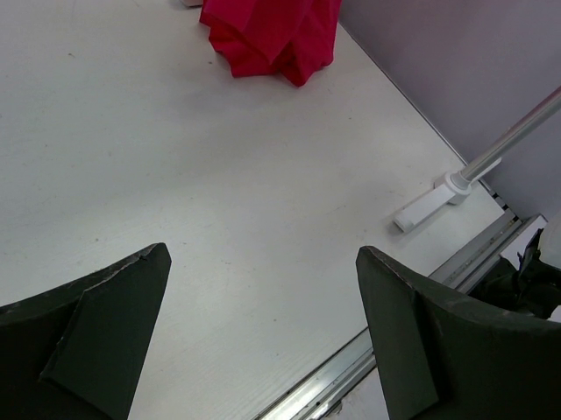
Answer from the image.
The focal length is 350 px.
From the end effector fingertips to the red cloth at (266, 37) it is 41.5 centimetres.
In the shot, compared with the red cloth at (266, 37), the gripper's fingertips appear lower.
